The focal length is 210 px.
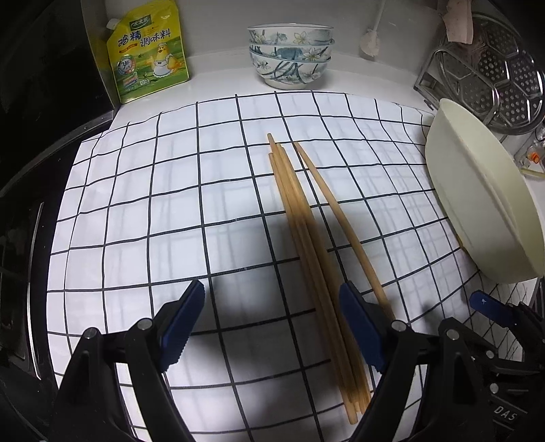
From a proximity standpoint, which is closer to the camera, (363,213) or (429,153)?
(363,213)

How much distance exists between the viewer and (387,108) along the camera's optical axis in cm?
22.8

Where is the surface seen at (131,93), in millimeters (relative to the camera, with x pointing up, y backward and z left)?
(220, -229, 230)

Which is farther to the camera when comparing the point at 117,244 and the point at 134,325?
the point at 117,244

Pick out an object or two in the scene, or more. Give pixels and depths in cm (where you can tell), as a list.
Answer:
- checked cloth (153, 204): 15.7 cm
- yellow seasoning pouch (146, 54)
- metal steamer rack (494, 75)
- cream basin (477, 211)
- single chopstick (341, 218): 16.3 cm
- dark appliance (34, 102)

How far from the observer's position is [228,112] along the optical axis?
0.201 metres

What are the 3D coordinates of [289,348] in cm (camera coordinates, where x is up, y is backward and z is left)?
(-7.9, -12.0, -1.2)

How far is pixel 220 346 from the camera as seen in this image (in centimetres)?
11.7

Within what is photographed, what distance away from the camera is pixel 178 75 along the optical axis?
0.805 feet

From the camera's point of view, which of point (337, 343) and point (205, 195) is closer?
point (337, 343)

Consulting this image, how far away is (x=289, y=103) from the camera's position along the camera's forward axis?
0.213 metres

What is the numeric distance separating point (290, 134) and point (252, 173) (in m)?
0.066

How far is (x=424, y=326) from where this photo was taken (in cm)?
12.7

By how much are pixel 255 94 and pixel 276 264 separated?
0.196 meters

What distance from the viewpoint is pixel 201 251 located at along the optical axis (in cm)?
14.4

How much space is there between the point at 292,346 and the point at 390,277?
9.3 centimetres

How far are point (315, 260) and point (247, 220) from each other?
0.193 ft

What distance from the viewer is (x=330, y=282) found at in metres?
0.139
